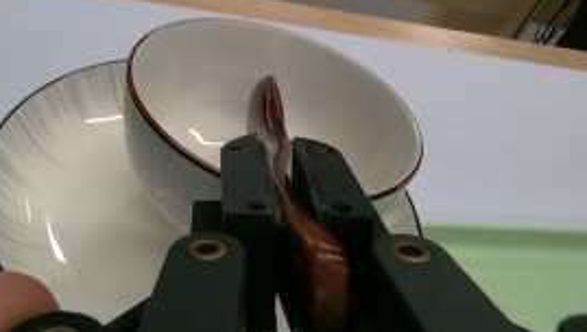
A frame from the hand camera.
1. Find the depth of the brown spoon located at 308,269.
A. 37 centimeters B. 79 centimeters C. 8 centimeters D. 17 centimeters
C
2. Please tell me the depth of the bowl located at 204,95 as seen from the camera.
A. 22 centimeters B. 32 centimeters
A
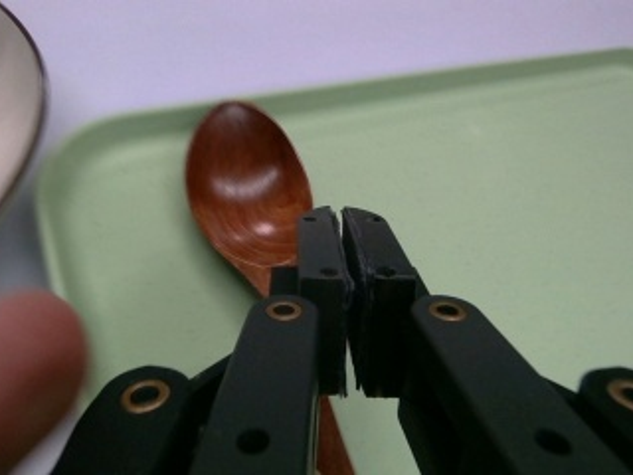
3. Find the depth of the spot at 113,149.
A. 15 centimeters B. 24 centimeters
A
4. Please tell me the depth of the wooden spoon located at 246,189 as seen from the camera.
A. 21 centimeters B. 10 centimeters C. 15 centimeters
C
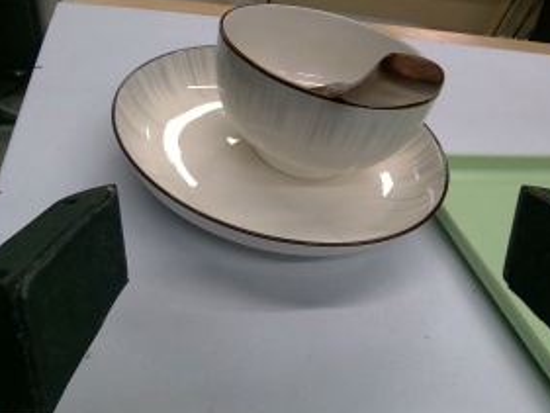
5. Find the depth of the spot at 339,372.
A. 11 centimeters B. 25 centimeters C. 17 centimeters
C
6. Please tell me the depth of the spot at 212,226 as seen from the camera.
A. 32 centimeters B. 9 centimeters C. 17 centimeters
C
